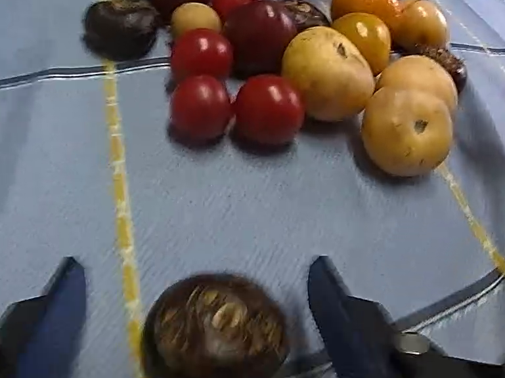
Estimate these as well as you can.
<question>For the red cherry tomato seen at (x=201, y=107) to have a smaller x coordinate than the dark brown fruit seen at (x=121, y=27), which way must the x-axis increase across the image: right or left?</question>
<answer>left</answer>
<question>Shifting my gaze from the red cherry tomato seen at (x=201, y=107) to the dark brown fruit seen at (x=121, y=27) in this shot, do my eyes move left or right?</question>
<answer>left</answer>
